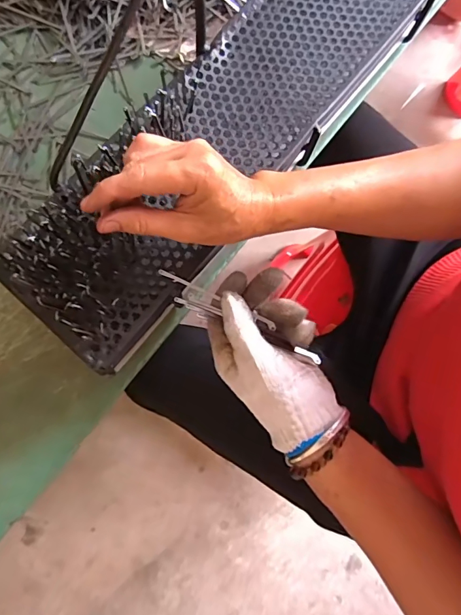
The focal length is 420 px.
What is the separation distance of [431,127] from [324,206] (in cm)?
109.7

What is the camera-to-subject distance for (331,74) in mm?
403

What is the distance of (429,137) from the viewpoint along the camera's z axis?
118.9cm

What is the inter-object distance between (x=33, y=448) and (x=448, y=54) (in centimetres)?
145.2

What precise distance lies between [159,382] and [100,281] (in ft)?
0.784

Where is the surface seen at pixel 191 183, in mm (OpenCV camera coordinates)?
(-26, -80, 254)

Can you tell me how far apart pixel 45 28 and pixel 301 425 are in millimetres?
539

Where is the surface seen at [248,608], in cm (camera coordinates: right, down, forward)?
(3.0, 63.6, 102.2)

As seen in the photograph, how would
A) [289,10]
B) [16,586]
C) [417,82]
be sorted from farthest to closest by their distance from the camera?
[417,82], [16,586], [289,10]

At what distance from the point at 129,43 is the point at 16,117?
167mm

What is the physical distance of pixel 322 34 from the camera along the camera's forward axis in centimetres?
40.5

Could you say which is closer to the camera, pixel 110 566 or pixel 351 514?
pixel 351 514

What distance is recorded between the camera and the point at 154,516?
39.96 inches

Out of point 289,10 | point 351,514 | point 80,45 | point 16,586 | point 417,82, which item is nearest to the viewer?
point 351,514

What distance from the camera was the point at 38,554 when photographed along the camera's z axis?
992 mm

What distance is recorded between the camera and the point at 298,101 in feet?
1.298

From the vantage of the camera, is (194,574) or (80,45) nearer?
(80,45)

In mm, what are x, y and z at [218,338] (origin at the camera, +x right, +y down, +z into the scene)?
(-11, 22, 352)

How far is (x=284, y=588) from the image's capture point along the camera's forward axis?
104.8cm

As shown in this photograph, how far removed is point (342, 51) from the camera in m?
0.405

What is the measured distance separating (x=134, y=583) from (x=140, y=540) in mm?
89

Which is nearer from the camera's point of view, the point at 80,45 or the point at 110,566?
the point at 80,45

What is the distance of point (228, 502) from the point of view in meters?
1.039
